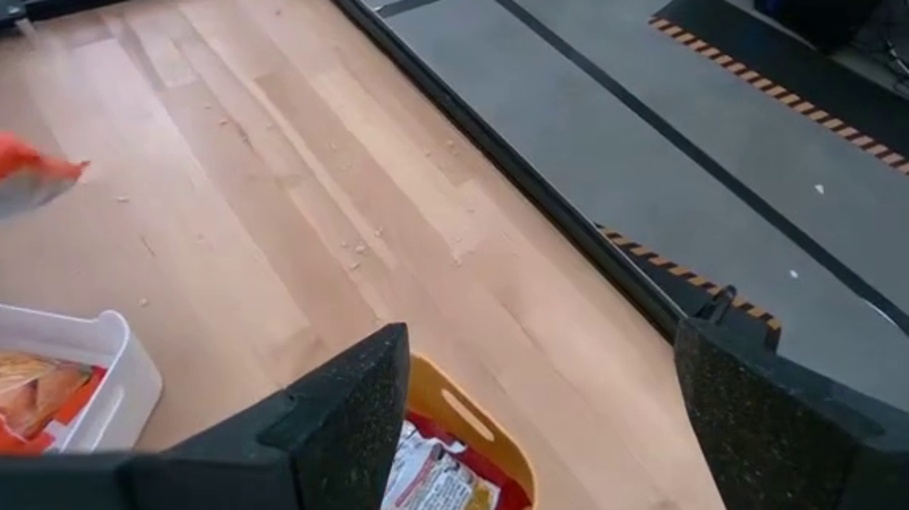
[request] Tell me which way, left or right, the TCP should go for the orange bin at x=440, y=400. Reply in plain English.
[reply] Relative to the gripper, the orange bin at x=440, y=400 is on the left.
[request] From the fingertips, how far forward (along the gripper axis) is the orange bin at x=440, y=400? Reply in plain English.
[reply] The forward distance from the fingertips along the tool axis to the orange bin at x=440, y=400 is 7.9 inches.
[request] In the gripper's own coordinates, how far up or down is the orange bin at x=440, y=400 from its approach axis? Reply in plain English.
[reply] In the gripper's frame, the orange bin at x=440, y=400 sits relative to its pointing line, up or down, at 6.2 inches down.
